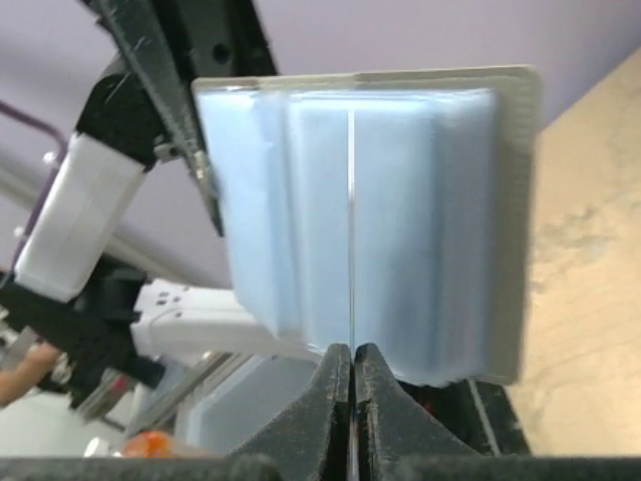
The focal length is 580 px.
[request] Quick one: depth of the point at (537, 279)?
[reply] Approx. 60.2 cm
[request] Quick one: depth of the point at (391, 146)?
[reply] Approx. 16.8 cm
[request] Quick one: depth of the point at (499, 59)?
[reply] Approx. 71.5 cm
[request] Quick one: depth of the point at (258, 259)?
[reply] Approx. 23.3 cm
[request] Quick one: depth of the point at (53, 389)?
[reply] Approx. 166.8 cm
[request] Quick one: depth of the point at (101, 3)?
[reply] Approx. 27.5 cm
